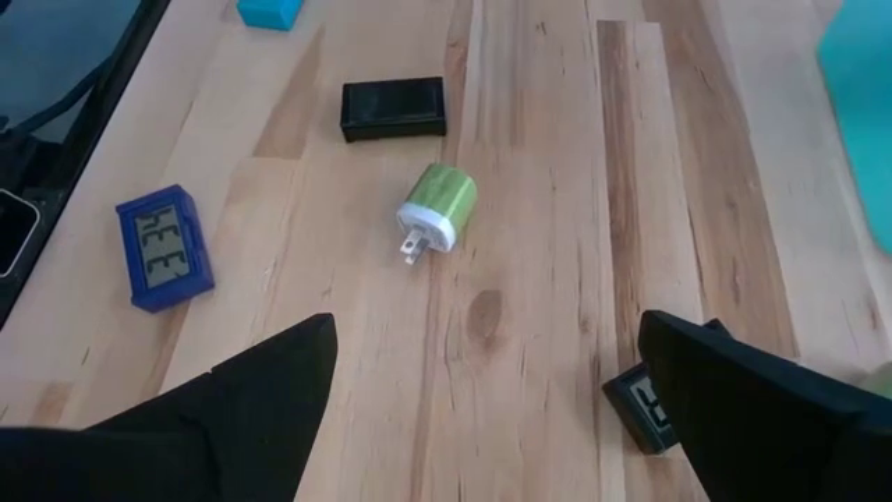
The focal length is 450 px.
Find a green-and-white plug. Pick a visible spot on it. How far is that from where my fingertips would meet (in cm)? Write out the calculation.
Where the fingertips would meet: at (498, 328), depth ≈ 10.9 cm
Green-and-white plug: at (435, 207), depth ≈ 22.3 cm
Ahead = object depth - fingertip depth = 22.3 - 10.9 = 11.4 cm
Right of the fingertips ≈ -2.0 cm
Down from the fingertips ≈ -4.0 cm
Distance = √(ahead² + right² + down²) = √(11.4² + (-2.0)² + (-4.0)²) = 12.2 cm
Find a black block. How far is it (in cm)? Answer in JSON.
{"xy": [393, 108], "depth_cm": 26.8}
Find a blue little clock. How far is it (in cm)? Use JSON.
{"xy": [165, 244], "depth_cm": 23.8}
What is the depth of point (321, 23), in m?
0.323
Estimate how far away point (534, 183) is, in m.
0.262
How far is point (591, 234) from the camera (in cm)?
24.8
